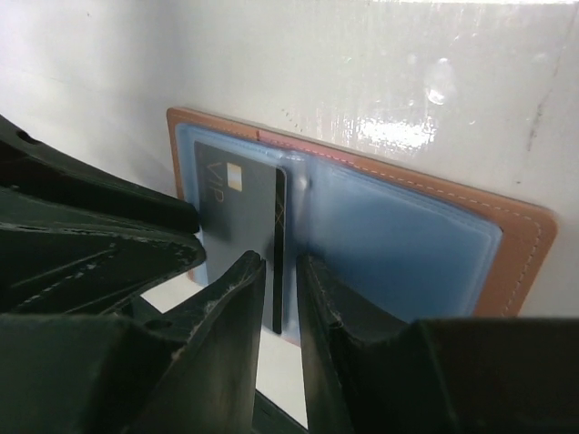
the spot at pixel (x=273, y=341) z distance from camera	19.6 cm
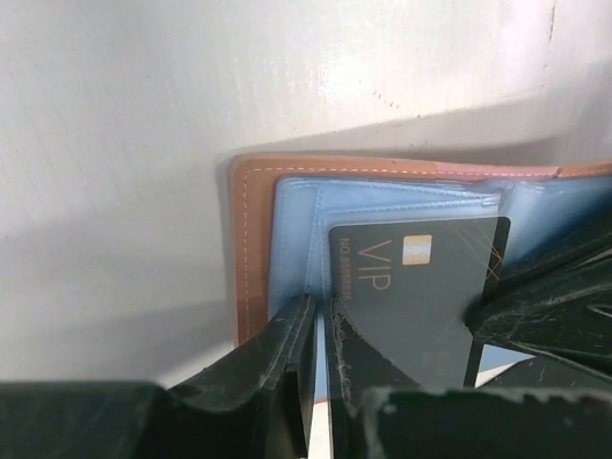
the spot at pixel (x=610, y=41) z distance from camera	18.1 cm
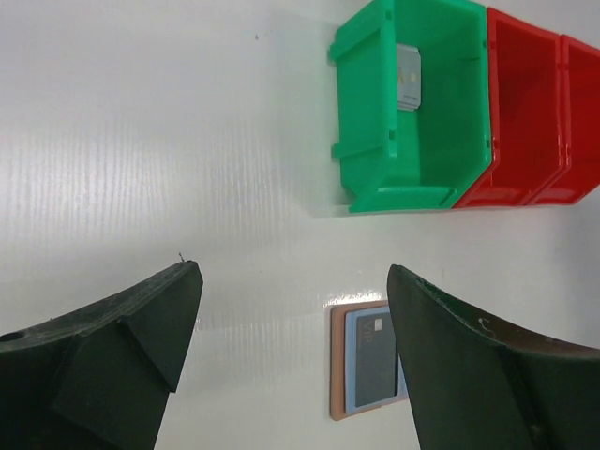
the spot at pixel (x=78, y=347) z distance from camera	7.0 cm
